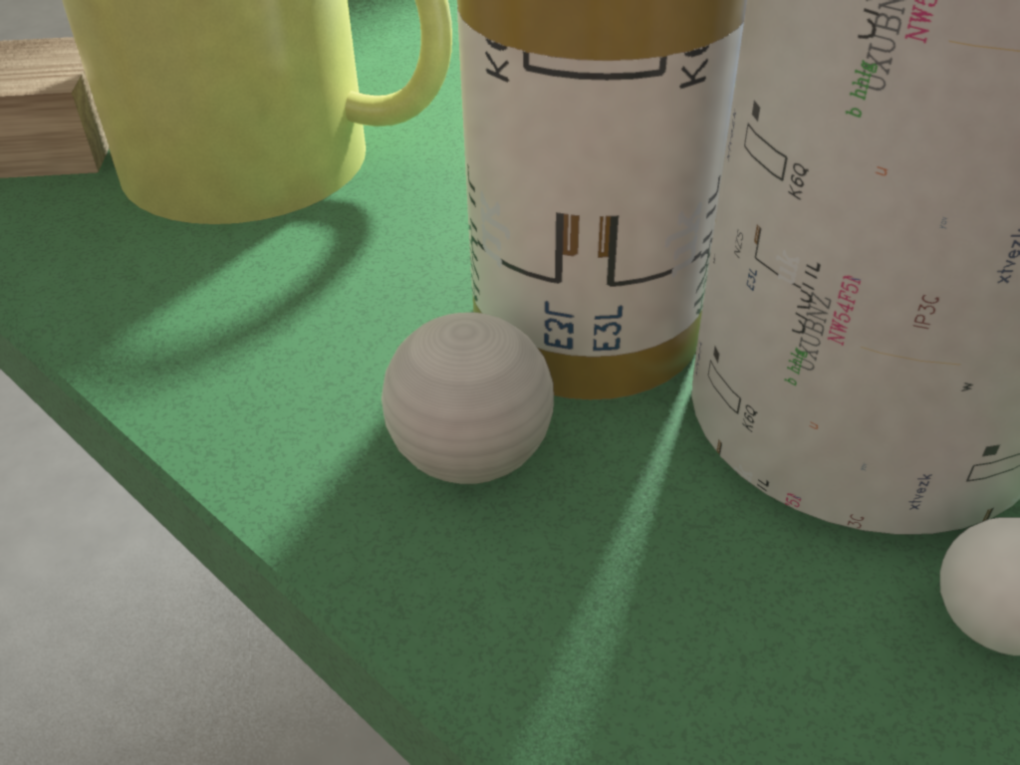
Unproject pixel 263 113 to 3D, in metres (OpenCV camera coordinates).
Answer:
(-0.076, -0.083, 0.302)

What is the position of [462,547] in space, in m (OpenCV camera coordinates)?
(-0.011, 0.037, 0.221)

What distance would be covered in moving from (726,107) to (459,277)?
0.107 metres

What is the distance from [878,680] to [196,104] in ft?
0.793

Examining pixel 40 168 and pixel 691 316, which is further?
pixel 40 168

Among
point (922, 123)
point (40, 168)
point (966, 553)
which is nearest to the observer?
point (922, 123)

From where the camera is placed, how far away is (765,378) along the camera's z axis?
0.206 metres

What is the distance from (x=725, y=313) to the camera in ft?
0.697

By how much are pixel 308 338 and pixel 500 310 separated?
0.201 ft

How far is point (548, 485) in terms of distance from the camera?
0.768ft

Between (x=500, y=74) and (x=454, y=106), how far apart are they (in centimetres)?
18.3

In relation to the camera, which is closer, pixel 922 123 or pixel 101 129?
pixel 922 123

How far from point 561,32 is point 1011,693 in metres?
0.157

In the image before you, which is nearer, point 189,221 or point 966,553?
point 966,553

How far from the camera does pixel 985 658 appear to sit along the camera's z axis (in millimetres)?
197

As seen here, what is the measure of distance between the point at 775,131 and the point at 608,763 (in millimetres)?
120

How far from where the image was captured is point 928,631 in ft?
0.664

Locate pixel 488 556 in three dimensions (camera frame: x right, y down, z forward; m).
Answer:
(-0.005, 0.039, 0.219)

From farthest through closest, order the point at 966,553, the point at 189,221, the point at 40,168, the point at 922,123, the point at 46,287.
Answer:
1. the point at 40,168
2. the point at 189,221
3. the point at 46,287
4. the point at 966,553
5. the point at 922,123

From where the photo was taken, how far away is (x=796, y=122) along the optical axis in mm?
172

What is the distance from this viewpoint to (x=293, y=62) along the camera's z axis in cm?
29.9

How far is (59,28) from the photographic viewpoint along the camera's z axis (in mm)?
2760

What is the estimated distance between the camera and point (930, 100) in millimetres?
152
